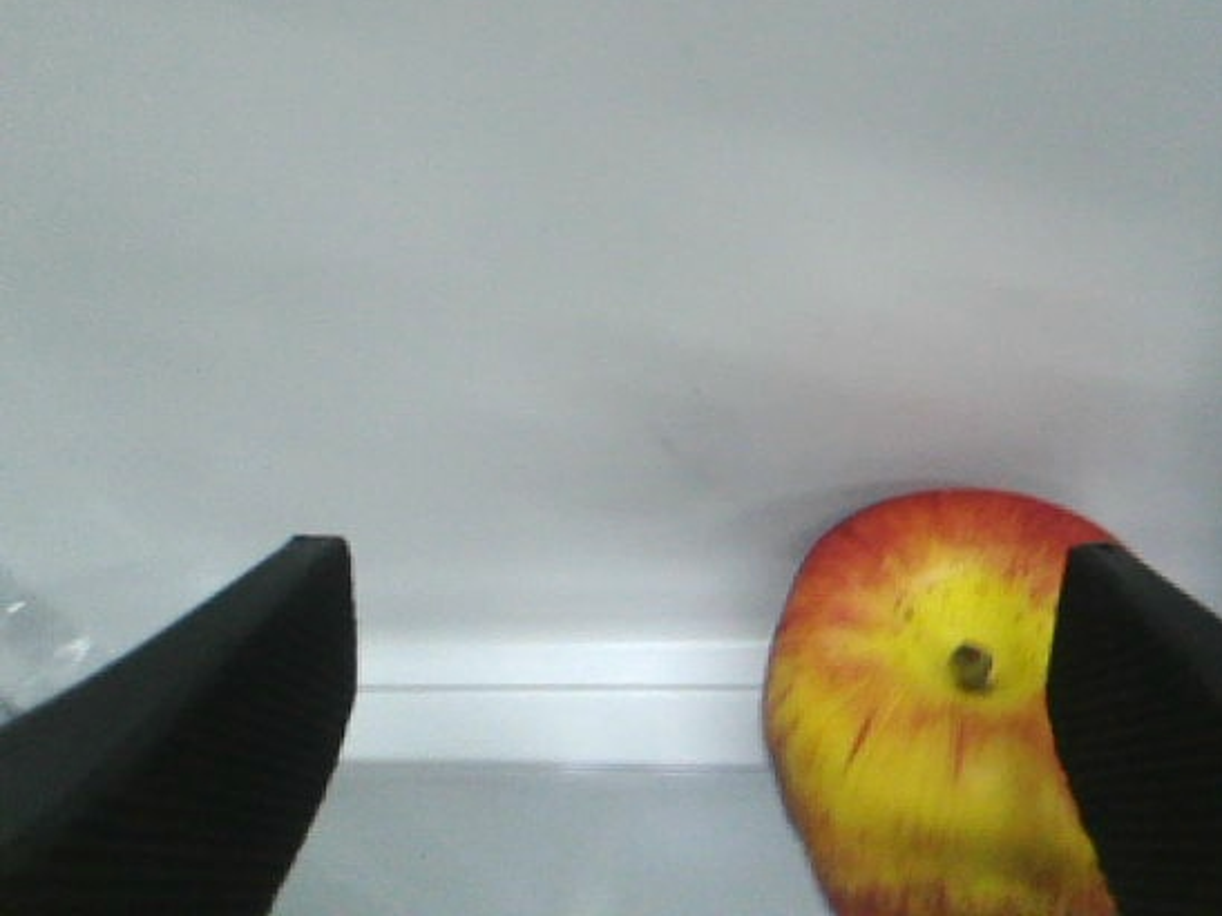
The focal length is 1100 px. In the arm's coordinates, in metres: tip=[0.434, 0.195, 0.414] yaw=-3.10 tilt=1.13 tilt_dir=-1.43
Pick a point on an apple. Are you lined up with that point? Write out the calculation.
Apple: pixel (930, 805)
Where the gripper would land if it went straight down: (804, 863)
Error right in the picture ≈ 0.020 m
Error up in the picture ≈ 0.004 m
Picture right, in the arm's axes = (cos(yaw), sin(yaw)) = (cos(-3.10), sin(-3.10)) = (-0.999, -0.042)
Picture up, in the arm's axes = (-sin(yaw), cos(yaw)) = (0.042, -0.999)
Move = error right * picture right + error up * picture up = 0.020 * (-0.999, -0.042) + 0.004 * (0.042, -0.999) = (-0.020, -0.005) m
New position = tip + move = (0.434, 0.195) + (-0.020, -0.005) = (0.414, 0.190) m
Distance to move = sqrt((-0.020)^2 + (-0.005)^2) = 0.021 m
Lined up (within 0.02 m)? 0.021 >= 0.02, so no
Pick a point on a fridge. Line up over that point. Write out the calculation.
Fridge: pixel (548, 224)
Where the gripper would land if it went straight down: (804, 863)
Error right in the picture ≈ -0.031 m
Error up in the picture ≈ 0.081 m
Picture right, in the arm's axes = (cos(yaw), sin(yaw)) = (cos(-3.10), sin(-3.10)) = (-0.999, -0.042)
Picture up, in the arm's axes = (-sin(yaw), cos(yaw)) = (0.042, -0.999)
Move = error right * picture right + error up * picture up = -0.031 * (-0.999, -0.042) + 0.081 * (0.042, -0.999) = (0.034, -0.080) m
New position = tip + move = (0.434, 0.195) + (0.034, -0.080) = (0.468, 0.115) m
Distance to move = sqrt(0.034^2 + (-0.080)^2) = 0.087 m
Already lined up (within 0.02 m)? 0.087 >= 0.02, so no
